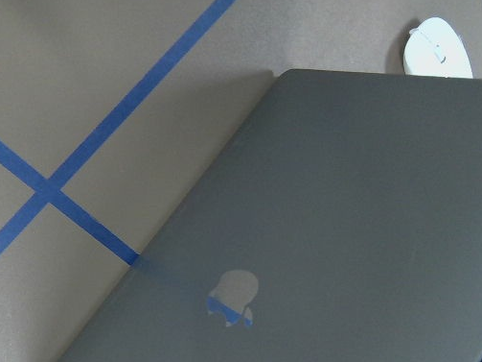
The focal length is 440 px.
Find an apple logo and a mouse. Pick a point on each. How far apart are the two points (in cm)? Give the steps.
Apple logo: pixel (228, 300), depth ≈ 23.8 cm
Mouse: pixel (435, 52), depth ≈ 37.9 cm
Gap across the image ≈ 26.2 cm
Depth gap = 37.9 − 23.8 = 14.1 cm
Distance = √(gap across the image² + depth gap²) = √(26.2² + 14.1²) = 29.8 cm
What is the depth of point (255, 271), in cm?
23.8
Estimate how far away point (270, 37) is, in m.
0.32
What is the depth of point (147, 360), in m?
0.25
